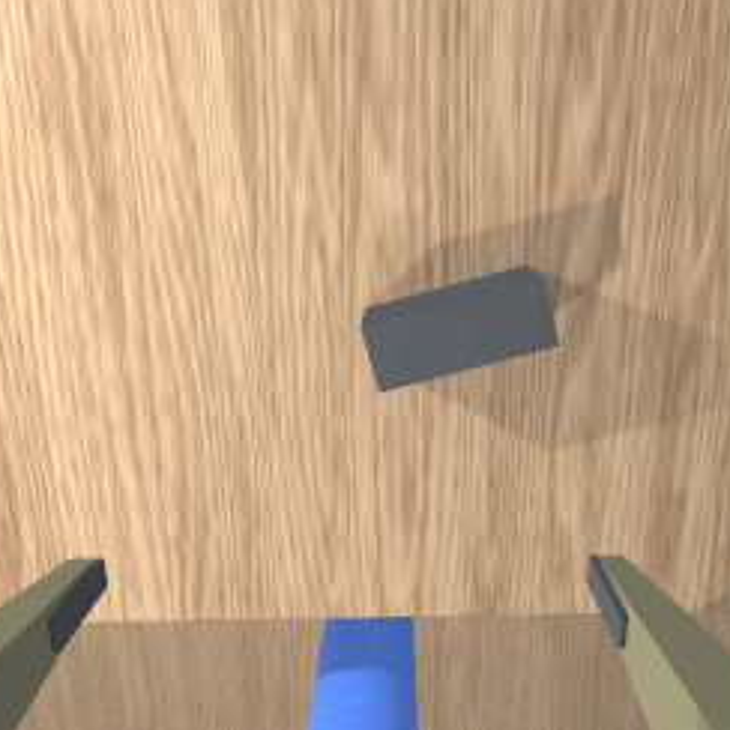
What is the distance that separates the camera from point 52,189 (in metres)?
0.371

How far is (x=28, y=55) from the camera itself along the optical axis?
13.78 inches

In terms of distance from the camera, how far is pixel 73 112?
0.357m

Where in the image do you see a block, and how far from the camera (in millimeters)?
[459,327], 330 millimeters

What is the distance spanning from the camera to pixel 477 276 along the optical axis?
372mm
